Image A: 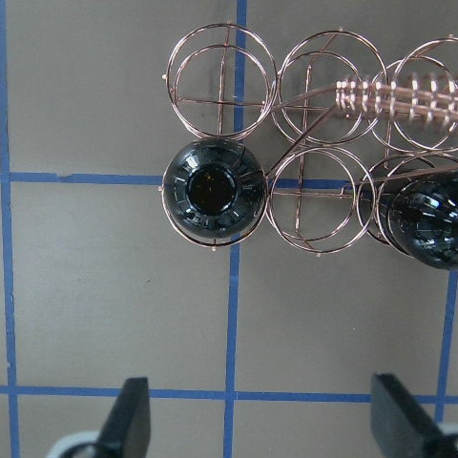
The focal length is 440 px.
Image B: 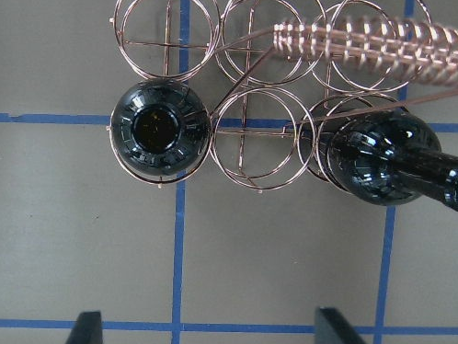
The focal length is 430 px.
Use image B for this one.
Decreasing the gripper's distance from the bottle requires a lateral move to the left.
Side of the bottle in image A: right.
